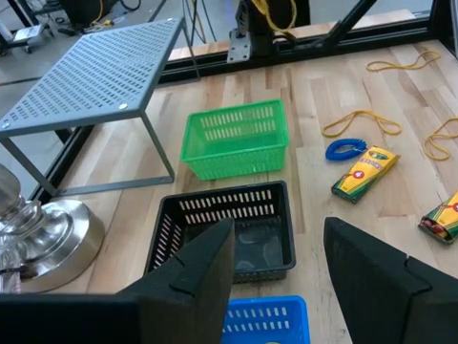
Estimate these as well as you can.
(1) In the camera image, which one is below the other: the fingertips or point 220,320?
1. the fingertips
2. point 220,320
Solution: 2.
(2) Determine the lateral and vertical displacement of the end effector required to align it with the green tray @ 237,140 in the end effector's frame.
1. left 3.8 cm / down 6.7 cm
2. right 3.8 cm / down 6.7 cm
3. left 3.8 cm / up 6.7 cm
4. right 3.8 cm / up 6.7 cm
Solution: 1.
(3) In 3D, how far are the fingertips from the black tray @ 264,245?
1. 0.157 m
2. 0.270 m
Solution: 2.
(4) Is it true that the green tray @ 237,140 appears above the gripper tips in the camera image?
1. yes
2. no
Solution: 1.
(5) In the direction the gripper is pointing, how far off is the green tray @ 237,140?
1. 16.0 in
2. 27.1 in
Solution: 1.
